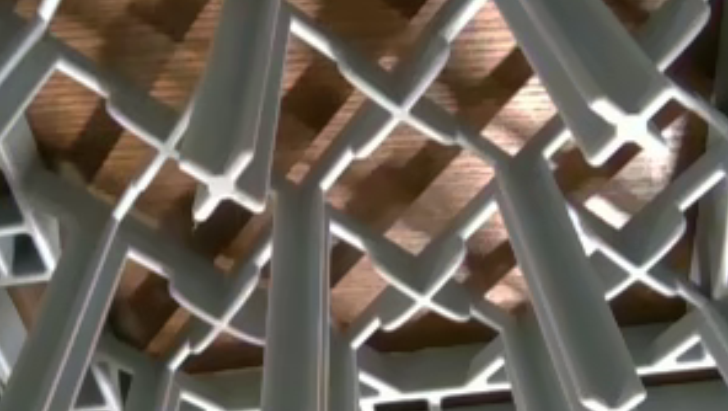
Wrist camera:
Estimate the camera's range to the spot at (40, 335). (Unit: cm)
16.2 cm
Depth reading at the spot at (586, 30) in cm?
11.9 cm
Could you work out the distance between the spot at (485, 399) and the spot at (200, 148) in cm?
17.7 cm
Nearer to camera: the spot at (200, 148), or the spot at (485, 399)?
the spot at (200, 148)
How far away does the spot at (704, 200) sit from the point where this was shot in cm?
20.8 cm
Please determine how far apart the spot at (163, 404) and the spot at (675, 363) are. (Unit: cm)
14.4 cm
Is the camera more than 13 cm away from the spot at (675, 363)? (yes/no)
yes
